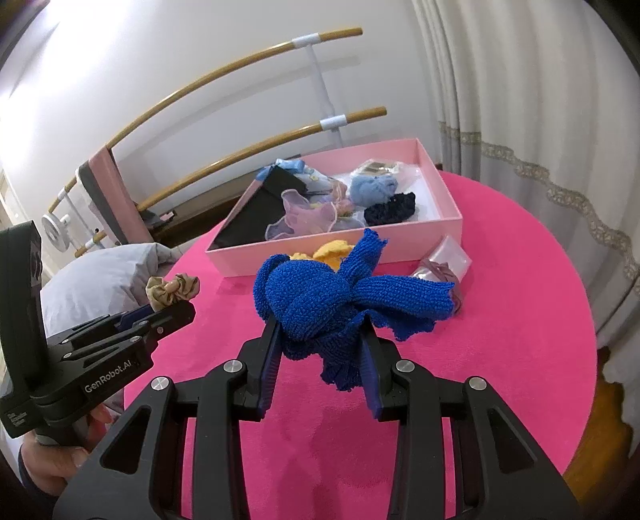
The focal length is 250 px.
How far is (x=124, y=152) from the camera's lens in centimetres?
123.3

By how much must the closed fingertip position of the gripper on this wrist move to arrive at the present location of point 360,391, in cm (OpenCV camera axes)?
(3.2, 6.4, 3.7)

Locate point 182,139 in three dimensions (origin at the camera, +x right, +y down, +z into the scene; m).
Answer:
(-0.882, -0.774, 1.305)

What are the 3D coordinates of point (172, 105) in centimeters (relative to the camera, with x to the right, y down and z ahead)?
(-91.0, -96.4, 113.4)

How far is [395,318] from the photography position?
0.322 feet

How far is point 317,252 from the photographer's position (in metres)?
0.231

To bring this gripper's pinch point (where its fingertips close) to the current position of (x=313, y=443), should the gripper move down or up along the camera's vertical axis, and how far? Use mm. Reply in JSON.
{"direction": "down", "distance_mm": 99}

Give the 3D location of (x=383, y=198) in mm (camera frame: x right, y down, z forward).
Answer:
(81, -72, 285)

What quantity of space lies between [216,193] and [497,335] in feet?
5.222

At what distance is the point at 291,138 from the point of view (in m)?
1.148

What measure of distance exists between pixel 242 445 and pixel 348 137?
169.5 centimetres

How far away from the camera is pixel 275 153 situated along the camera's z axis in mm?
1492

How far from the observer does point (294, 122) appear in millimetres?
1390

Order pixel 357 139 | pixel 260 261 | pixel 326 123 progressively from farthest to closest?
pixel 357 139 > pixel 326 123 > pixel 260 261

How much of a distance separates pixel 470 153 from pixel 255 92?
4.359 feet

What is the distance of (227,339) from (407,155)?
391 mm

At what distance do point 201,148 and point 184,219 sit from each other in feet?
1.603

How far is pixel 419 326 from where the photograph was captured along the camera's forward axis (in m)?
0.097

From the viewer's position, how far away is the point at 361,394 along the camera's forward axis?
6.44 inches

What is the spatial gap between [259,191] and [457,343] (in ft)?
0.903

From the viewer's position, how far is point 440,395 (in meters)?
0.065

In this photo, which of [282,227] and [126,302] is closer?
[282,227]

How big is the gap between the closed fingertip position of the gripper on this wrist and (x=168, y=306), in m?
0.103

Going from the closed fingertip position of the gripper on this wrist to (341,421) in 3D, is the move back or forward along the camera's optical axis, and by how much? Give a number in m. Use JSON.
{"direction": "forward", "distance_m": 0.023}

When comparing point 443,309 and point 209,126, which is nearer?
point 443,309

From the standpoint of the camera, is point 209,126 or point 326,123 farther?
point 209,126

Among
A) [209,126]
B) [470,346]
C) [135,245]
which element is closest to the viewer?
[470,346]
